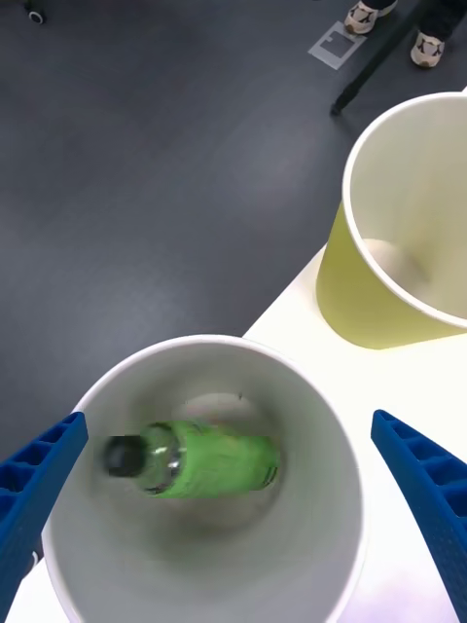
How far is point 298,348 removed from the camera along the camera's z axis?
1.625 feet

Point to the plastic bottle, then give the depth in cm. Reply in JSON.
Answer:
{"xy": [209, 461], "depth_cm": 34.1}

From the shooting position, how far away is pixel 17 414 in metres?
1.212

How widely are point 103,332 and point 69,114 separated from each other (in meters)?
0.915

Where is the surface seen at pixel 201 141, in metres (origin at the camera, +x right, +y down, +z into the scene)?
(-0.118, -0.673, 1.491)

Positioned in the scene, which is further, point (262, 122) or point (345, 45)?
point (345, 45)

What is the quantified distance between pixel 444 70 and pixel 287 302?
5.677 feet

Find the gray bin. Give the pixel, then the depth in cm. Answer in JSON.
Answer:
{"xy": [326, 505], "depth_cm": 29.5}

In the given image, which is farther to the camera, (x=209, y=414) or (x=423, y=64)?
(x=423, y=64)

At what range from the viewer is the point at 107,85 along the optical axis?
1555mm

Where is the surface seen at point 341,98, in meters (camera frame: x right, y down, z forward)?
(0.430, -0.847, 1.495)

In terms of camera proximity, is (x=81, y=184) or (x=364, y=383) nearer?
(x=364, y=383)

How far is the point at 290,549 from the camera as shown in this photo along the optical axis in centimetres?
31.8

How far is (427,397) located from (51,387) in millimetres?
1135

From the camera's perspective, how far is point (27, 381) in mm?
1239

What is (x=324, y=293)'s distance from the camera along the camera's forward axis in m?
0.457

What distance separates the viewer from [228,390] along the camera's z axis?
17.74 inches

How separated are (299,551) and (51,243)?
4.438 ft

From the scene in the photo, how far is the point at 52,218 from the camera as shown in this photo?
4.580 feet
